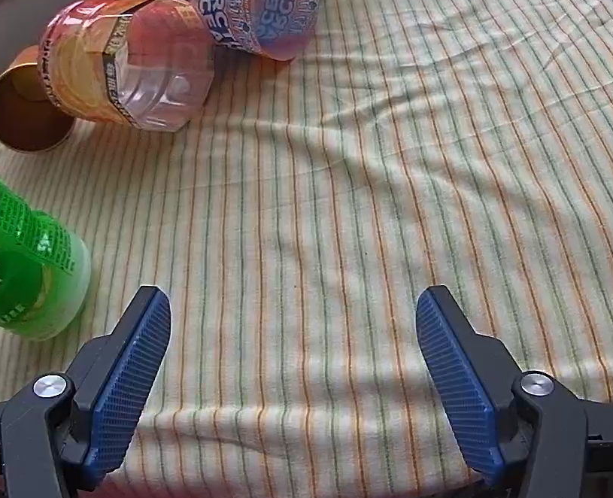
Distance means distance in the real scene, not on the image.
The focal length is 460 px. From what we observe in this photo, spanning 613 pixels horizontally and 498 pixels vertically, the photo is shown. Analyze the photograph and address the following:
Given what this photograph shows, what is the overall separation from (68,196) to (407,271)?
0.733 ft

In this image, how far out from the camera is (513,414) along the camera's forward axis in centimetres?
7.4

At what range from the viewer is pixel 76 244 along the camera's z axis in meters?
0.22

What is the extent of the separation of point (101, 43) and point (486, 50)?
213 millimetres

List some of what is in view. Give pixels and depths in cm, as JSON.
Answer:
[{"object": "green cup", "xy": [16, 245], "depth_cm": 17.9}]

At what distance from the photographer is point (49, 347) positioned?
0.731 ft

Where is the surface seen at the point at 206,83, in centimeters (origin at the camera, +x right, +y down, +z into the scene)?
(-6.3, -10.3, 27.4)

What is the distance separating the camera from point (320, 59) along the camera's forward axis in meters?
0.27

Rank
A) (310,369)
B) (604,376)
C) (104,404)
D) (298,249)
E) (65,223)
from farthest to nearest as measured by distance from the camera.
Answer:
1. (65,223)
2. (298,249)
3. (310,369)
4. (604,376)
5. (104,404)

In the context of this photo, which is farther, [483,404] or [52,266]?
[52,266]

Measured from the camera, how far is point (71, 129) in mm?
314

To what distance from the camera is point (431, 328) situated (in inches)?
4.26

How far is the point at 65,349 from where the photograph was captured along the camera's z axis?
0.22 m

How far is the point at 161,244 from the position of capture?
233 mm

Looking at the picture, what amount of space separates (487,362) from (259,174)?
0.17 metres

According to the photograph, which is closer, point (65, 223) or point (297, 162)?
point (297, 162)

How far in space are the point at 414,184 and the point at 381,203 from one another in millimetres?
17

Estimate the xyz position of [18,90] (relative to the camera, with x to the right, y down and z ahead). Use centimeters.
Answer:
(-22.1, -11.3, 28.9)
